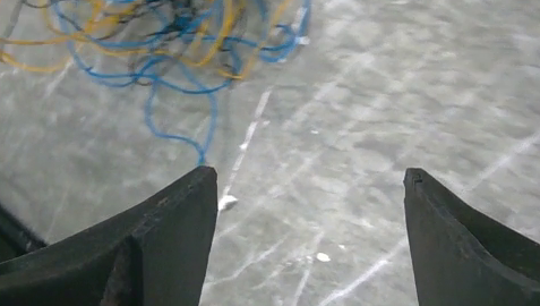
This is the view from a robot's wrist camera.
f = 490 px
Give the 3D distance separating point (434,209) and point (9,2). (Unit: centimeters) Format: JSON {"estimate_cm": 47}
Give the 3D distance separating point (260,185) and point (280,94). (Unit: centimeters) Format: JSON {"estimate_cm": 6}
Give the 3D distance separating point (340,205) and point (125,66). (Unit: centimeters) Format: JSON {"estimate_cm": 21}
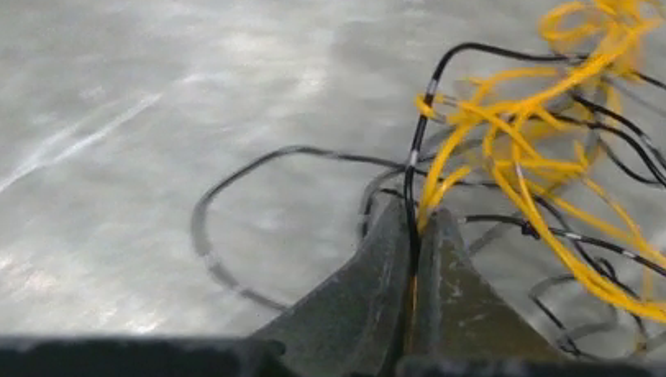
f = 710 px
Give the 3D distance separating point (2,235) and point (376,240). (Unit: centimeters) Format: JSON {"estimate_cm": 14}
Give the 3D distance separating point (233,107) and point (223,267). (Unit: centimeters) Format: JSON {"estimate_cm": 5}
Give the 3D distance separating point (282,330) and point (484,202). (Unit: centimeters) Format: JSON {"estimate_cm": 14}
